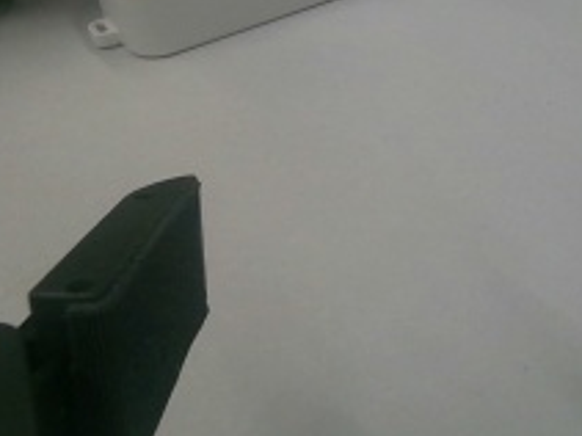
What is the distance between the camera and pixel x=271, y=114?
24.6cm

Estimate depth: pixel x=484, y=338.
16.4cm

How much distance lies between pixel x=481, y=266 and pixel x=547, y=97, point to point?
9.6cm

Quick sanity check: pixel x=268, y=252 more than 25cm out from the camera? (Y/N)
N

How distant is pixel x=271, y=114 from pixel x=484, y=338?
12.7cm

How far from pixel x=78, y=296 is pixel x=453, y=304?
12.7cm

